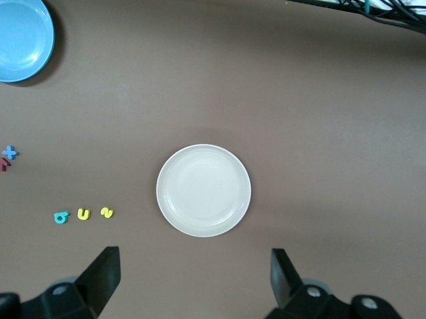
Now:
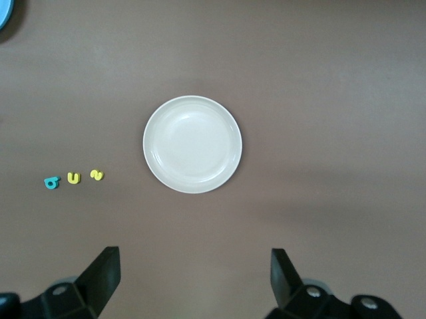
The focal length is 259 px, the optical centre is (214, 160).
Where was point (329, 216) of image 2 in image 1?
[332, 267]
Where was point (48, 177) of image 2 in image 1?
[58, 211]
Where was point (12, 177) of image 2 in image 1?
[23, 209]
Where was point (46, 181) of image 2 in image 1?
[56, 216]
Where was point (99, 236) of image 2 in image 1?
hidden
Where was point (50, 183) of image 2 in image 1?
[60, 218]
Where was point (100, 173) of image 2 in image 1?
[111, 211]
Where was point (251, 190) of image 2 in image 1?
[257, 236]
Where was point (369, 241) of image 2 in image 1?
[371, 294]
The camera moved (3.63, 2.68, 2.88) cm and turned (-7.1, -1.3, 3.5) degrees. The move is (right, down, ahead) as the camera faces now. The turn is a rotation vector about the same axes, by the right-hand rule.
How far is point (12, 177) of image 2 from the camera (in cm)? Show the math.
Same point in image 1: (23, 209)
Lens distortion: small
Corrected for the turn = (23, 209) rotated by (7.1, 1.3, -3.5) degrees = (37, 187)
Parallax in x = 37 - 12 = 25 px
Pixels from centre = 37 - 214 = -177 px
Depth = (focal length * move right - pixels from centre * move ahead) / parallax = (259 * 3.63 - (-177) * 2.88) / 25 = (940.17 - (-509.76)) / 25 = 1449.93 / 25 = 58.0 cm
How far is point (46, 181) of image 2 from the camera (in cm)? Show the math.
Same point in image 1: (56, 216)
Lens distortion: small
Corrected for the turn = (56, 216) rotated by (7.1, 1.3, -3.5) degrees = (70, 192)
Parallax in x = 70 - 46 = 24 px
Pixels from centre = 70 - 214 = -144 px
Depth = (focal length * move right - pixels from centre * move ahead) / parallax = (259 * 3.63 - (-144) * 2.88) / 24 = (940.17 - (-414.72)) / 24 = 1354.89 / 24 = 56.5 cm
